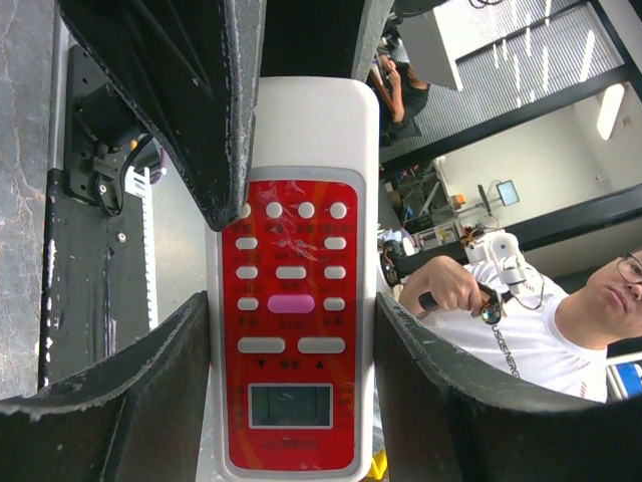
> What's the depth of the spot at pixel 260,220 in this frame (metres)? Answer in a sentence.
The spot at pixel 260,220 lies at roughly 0.13 meters from the camera.
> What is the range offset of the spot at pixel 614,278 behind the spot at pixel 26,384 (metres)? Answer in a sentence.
The spot at pixel 614,278 is farther from the camera than the spot at pixel 26,384 by 0.56 meters.
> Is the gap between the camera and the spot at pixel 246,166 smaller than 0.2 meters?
yes
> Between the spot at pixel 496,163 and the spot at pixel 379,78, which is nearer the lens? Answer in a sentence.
The nearer to the camera, of the spot at pixel 379,78 and the spot at pixel 496,163, is the spot at pixel 379,78.
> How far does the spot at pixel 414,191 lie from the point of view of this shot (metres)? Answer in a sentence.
The camera sees the spot at pixel 414,191 at a depth of 4.62 meters.
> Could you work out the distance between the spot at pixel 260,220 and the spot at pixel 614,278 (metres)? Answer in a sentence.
In the real scene, the spot at pixel 260,220 and the spot at pixel 614,278 are separated by 0.97 meters, point to point.
